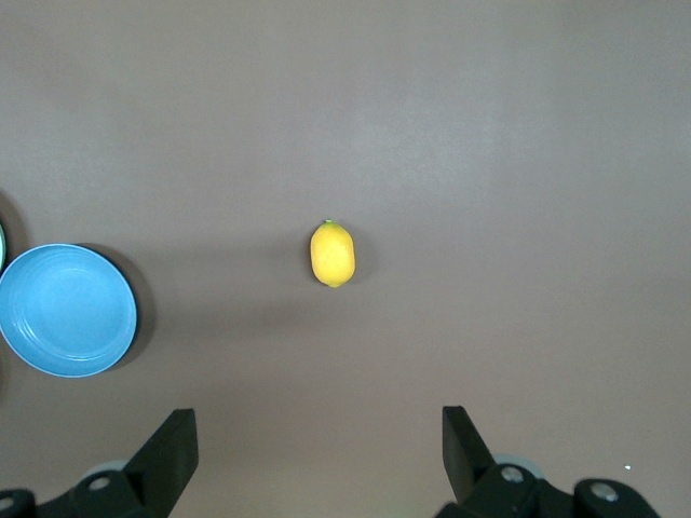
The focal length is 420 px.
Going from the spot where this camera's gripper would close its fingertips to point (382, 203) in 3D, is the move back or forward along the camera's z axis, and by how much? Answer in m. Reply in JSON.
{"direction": "forward", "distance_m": 0.431}

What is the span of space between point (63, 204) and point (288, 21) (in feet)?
1.337

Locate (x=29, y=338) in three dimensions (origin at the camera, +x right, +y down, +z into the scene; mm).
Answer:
(-463, 113, 602)

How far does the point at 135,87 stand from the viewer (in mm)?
567

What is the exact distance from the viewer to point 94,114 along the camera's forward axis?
0.572 meters

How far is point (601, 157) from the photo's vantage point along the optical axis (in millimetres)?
586

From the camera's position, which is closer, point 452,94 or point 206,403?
point 452,94

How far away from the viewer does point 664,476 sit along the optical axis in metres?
0.667

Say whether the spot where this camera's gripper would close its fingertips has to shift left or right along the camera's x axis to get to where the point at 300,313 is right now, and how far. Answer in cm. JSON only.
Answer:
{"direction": "left", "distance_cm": 5.9}

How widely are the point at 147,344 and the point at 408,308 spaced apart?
1.297ft

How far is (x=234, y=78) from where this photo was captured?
0.566 meters

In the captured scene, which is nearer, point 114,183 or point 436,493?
point 114,183

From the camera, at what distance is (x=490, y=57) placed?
564 millimetres

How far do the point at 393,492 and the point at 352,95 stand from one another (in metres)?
0.611

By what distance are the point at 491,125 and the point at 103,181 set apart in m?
0.551

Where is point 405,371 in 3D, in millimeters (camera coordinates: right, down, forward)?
(87, 169, 635)

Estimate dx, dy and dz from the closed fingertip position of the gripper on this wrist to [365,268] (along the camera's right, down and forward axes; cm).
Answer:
(3.6, -4.9, 44.5)

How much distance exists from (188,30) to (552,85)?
1.642ft

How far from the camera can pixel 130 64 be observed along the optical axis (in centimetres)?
56.2

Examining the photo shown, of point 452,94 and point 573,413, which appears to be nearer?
point 452,94

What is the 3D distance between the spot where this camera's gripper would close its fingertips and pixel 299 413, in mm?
516

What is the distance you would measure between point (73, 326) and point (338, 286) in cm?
39.2

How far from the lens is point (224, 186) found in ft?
1.932

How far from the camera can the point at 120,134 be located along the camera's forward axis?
1.890 feet

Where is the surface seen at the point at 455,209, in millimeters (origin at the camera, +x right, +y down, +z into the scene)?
(153, -73, 597)
